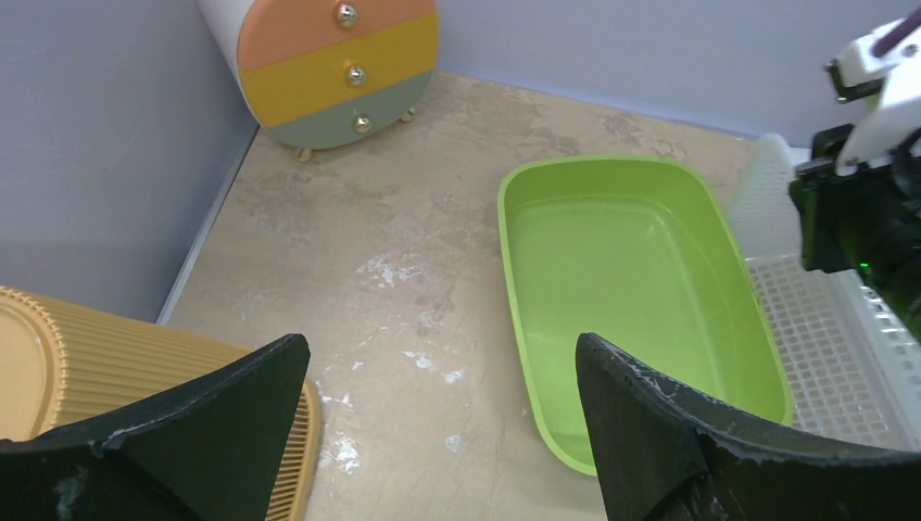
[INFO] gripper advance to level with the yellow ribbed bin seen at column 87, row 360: 2.7 cm
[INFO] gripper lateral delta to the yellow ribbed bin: left: 16.6 cm
